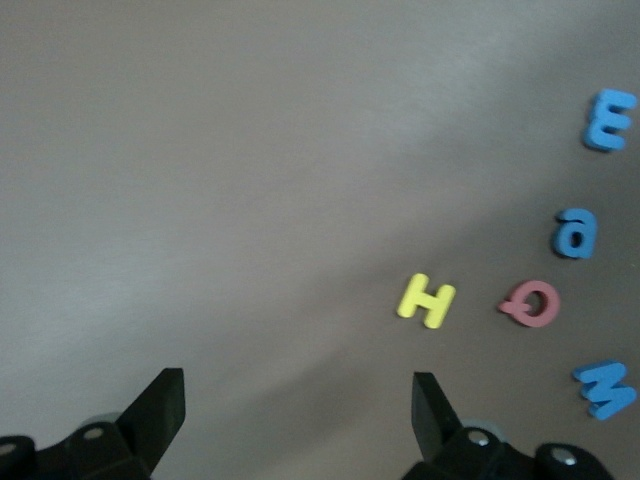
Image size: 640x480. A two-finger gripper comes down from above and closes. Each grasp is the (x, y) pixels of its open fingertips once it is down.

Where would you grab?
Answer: [[389, 286], [457, 313]]

